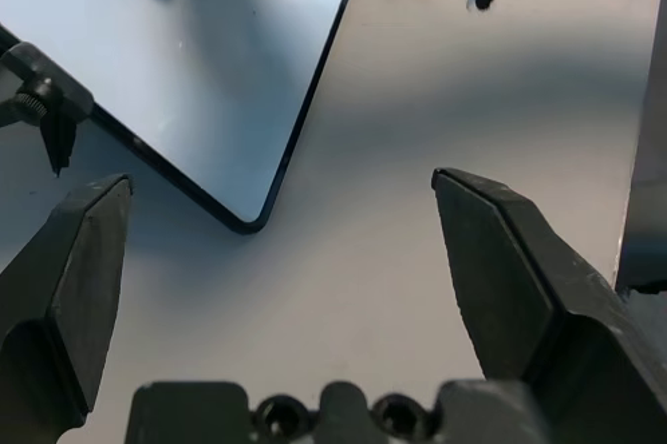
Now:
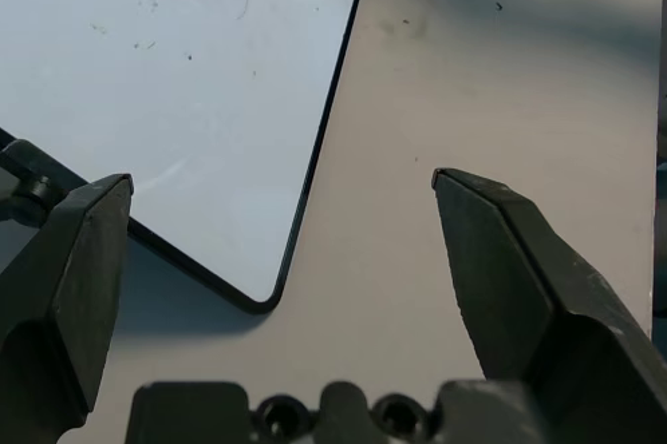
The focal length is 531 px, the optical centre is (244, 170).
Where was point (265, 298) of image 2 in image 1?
[253, 219]
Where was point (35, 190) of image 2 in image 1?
[38, 89]
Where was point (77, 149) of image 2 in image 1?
[79, 60]
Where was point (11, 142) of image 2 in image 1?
[16, 44]
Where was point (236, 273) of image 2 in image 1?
[225, 195]
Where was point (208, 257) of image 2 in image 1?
[199, 176]
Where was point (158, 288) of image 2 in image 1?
[152, 210]
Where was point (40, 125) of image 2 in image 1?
[46, 33]
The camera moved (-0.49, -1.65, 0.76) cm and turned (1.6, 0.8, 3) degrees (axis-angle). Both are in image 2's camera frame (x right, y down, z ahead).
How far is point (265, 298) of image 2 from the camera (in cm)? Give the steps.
In image 1: (253, 219)
Lens distortion: small
With the camera's turn undone = (253, 219) rotated by (-1.6, -0.8, -3) degrees = (249, 234)
Disparity in y = 234 − 298 = -64 px
Pixels from centre = 234 − 170 = 64 px
Depth = (focal length × move down − pixels from centre × move ahead) / disparity = (531 × (-1.65) − 64 × 0.76) / (-64) = (-876.15 − 48.64) / (-64) = -924.79 / (-64) = 14.4 cm
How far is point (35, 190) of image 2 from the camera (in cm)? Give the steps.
In image 1: (38, 89)
Lens distortion: small
With the camera's turn undone = (38, 89) rotated by (-1.6, -0.8, -3) degrees = (27, 115)
Disparity in y = 115 − 190 = -75 px
Pixels from centre = 115 − 170 = -55 px
Depth = (focal length × move down − pixels from centre × move ahead) / disparity = (531 × (-1.65) − (-55) × 0.76) / (-75) = (-876.15 − (-41.8)) / (-75) = -834.35 / (-75) = 11.1 cm
